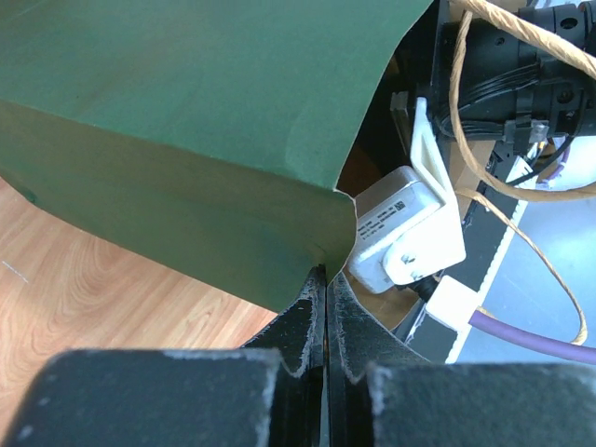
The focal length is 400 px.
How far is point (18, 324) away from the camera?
0.301 metres

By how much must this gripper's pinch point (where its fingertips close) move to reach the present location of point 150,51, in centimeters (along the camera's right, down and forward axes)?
(-6.5, -8.3, 0.5)

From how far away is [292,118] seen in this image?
116 millimetres

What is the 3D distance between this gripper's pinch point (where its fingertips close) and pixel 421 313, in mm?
299

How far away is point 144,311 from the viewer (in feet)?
1.082

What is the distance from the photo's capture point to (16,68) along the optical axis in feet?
0.573

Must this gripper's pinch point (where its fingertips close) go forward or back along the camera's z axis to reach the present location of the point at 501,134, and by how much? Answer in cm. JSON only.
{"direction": "forward", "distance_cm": 2.9}

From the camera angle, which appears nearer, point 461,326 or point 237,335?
point 461,326

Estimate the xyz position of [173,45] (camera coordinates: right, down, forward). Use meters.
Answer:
(-0.045, -0.065, 0.151)

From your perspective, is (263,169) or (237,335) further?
(237,335)

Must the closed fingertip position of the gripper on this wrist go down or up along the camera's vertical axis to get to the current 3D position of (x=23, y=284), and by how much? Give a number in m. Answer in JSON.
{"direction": "down", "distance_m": 0.026}

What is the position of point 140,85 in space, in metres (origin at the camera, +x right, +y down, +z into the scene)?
(-0.055, -0.048, 0.145)

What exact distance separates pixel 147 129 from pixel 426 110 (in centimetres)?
10.3

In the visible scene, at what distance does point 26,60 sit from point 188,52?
80 mm

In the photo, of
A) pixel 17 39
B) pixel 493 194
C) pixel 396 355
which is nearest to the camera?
pixel 396 355

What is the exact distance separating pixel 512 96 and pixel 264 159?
12.0cm

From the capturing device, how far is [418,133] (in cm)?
15.5

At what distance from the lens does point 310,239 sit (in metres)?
0.127

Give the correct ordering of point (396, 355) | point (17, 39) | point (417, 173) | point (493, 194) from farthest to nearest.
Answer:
1. point (493, 194)
2. point (17, 39)
3. point (417, 173)
4. point (396, 355)

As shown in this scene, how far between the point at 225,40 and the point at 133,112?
40 millimetres

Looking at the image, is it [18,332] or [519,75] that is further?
[18,332]

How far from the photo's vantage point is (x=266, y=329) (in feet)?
0.295

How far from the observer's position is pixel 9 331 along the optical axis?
299 mm

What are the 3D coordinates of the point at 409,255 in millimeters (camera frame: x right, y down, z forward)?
(42, 12, 148)

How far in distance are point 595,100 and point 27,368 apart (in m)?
0.375

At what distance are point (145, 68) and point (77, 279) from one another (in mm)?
225

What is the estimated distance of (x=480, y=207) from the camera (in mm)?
462
